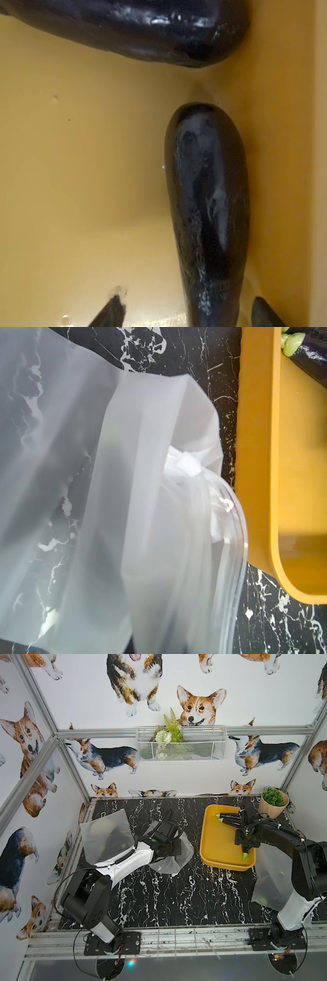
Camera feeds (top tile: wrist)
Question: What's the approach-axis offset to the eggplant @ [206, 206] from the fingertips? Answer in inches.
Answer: 0.6 inches

